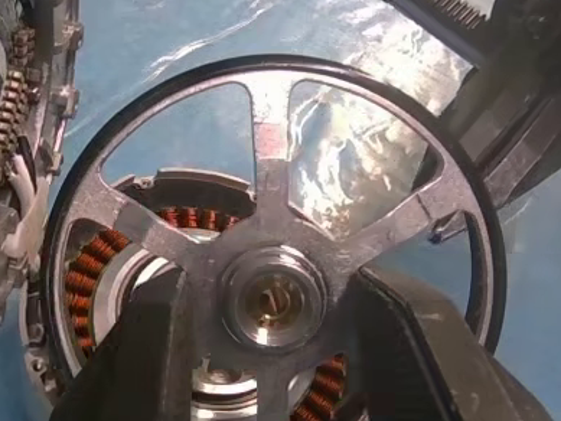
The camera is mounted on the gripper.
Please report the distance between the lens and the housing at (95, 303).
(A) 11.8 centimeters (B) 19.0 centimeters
A
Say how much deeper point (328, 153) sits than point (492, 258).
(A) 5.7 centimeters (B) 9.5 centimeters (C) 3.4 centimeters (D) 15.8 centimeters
D
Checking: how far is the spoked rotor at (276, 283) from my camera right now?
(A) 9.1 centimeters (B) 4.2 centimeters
A
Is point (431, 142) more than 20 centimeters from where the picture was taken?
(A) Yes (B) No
B
